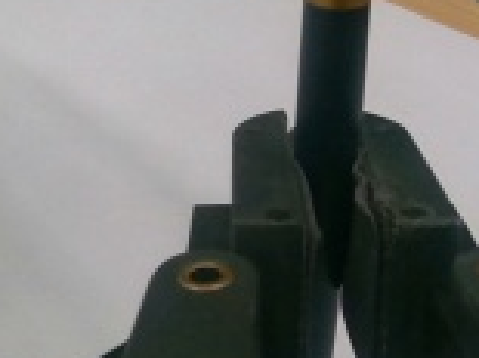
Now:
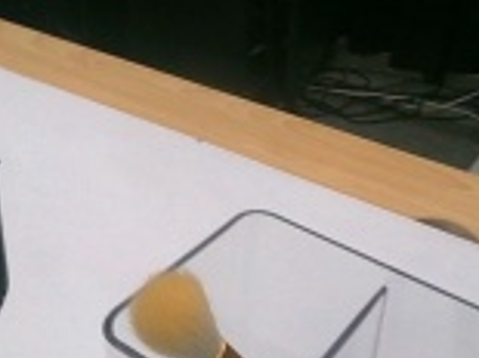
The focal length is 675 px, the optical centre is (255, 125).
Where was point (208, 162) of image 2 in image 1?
out of view
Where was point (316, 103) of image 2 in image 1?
out of view
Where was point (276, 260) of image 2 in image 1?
out of view
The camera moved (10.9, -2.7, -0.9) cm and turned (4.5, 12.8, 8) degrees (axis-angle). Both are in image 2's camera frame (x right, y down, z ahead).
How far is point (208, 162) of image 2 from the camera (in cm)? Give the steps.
Same point in image 1: out of view, so can't triangulate
Estimated depth ≈ 40.1 cm
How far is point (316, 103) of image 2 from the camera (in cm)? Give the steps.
Same point in image 1: out of view, so can't triangulate
Estimated depth ≈ 200.4 cm
